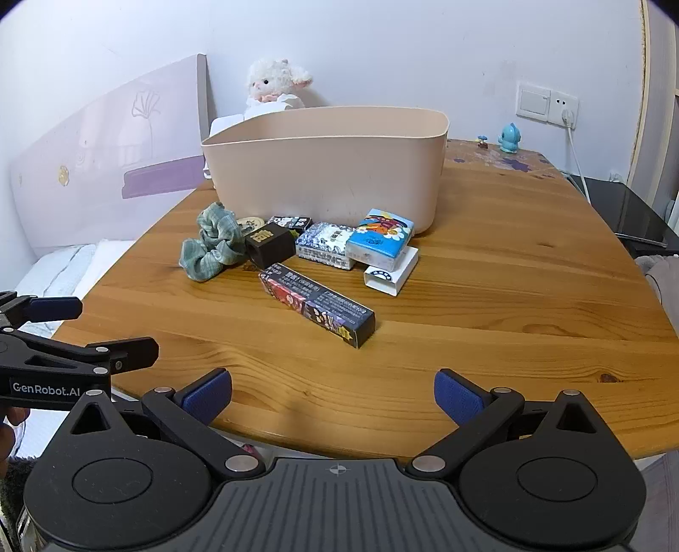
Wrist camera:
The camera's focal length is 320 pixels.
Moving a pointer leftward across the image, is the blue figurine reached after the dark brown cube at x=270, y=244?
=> no
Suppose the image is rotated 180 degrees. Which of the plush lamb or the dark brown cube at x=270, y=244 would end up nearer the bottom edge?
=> the plush lamb
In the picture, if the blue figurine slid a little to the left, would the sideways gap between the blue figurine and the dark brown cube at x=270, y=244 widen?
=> no
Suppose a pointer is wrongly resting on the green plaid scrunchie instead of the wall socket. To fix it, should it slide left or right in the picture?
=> right
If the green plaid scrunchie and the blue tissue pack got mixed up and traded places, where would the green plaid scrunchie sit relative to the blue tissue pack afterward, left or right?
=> right
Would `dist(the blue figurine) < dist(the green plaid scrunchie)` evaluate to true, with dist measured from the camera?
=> no
